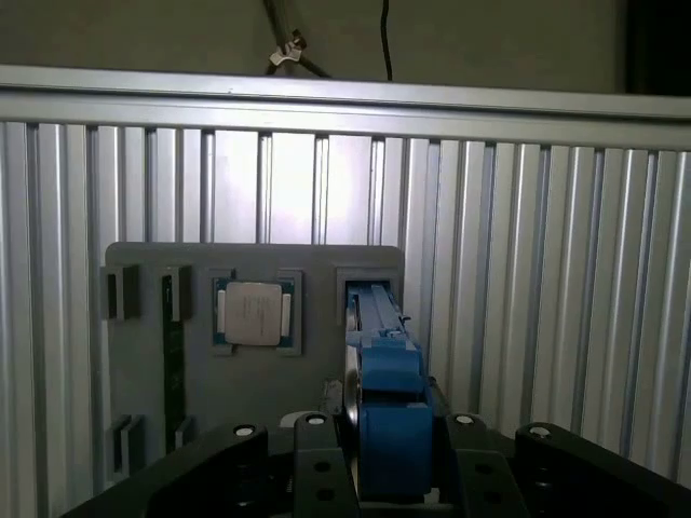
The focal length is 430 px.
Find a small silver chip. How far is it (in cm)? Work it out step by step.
Location: (253, 302)
Edges: (251, 345), (254, 282)
Size in pixels = √((254 − 251)² + (345 − 282)²) = 63 px
Actual size ≈ 4.3 cm
Depth = focal length × actual size / size in pixels = 430 × 4.3 / 63 = 29.3 cm
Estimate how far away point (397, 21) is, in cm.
101.3
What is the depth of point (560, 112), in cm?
29.9
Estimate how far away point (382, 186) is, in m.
0.300
